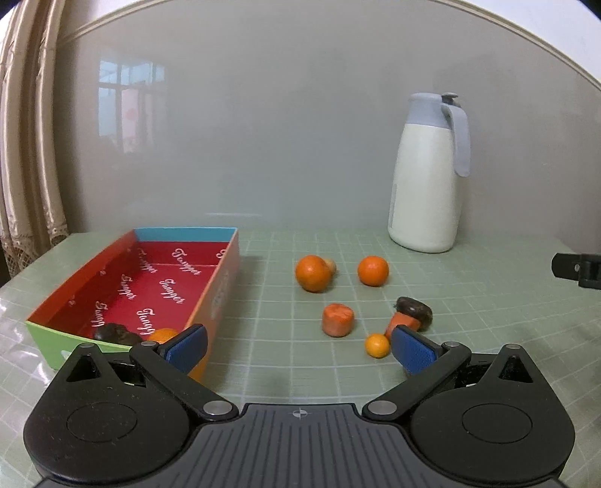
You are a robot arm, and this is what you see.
Query: Looking at this photo, would you say the white jug at column 426, row 187 is nearer to the camera than the small kumquat at column 377, row 345? (yes/no)
Result: no
Query: Looking at this photo, would you say the dark fruit at column 112, row 332 is nearer to the camera than pixel column 522, row 257? (yes/no)
Result: yes
Query: Looking at this photo, would you say the green grid mat at column 285, row 367 is nearer to the camera than pixel column 109, row 127? (yes/no)
Result: yes
Query: Looking at this photo, would you say the carrot chunk at column 337, row 319 is nearer to the camera than pixel column 243, row 147? (yes/no)
Result: yes
Query: Looking at this photo, would you say pixel column 258, row 22 is nearer to the camera than pixel column 494, row 218? (yes/no)
Result: yes
Query: Looking at this photo, would you say pixel column 106, row 219 is nearer to the camera than pixel column 394, row 289? (yes/no)
Result: no
